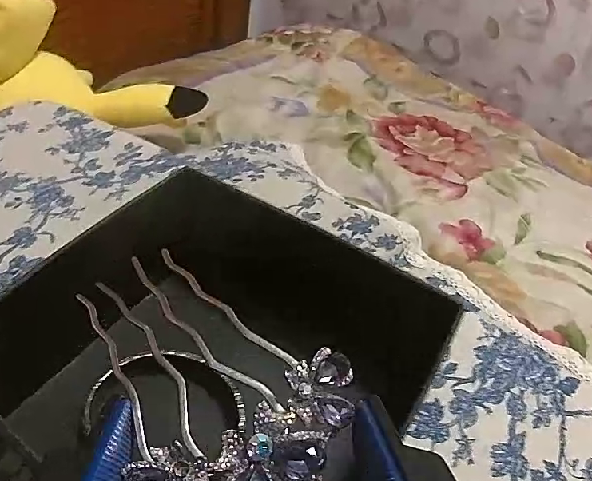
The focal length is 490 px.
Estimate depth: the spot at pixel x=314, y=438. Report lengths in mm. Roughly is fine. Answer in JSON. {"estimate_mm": 108}
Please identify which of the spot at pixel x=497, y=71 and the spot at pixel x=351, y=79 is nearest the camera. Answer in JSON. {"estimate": "spot at pixel x=351, y=79"}
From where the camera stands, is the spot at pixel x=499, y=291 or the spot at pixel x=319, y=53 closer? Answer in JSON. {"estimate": "spot at pixel x=499, y=291"}
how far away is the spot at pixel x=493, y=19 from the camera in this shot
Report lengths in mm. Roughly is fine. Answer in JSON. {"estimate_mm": 1660}
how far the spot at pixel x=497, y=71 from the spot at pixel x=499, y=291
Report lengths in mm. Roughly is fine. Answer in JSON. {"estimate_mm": 1407}
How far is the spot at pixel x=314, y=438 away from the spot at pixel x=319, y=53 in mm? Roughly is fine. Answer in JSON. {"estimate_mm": 1195}
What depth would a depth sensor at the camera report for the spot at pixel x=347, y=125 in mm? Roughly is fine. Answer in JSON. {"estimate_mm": 987}
